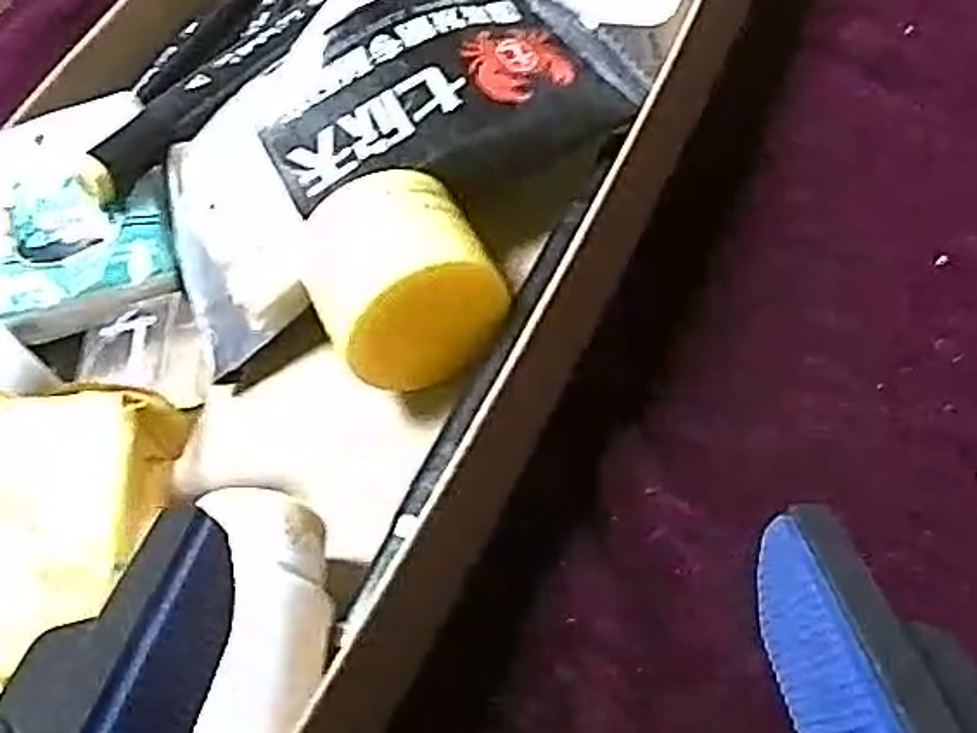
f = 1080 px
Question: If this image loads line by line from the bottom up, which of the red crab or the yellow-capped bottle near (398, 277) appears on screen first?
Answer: The yellow-capped bottle.

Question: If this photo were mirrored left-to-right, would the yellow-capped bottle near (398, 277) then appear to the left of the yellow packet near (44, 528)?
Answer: Yes.

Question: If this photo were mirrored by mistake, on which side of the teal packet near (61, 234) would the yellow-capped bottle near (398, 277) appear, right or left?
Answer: Left.

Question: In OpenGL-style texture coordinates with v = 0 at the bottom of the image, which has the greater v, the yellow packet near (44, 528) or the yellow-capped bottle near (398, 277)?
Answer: The yellow-capped bottle.

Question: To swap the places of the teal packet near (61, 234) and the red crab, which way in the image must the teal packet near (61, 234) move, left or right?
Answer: Right.

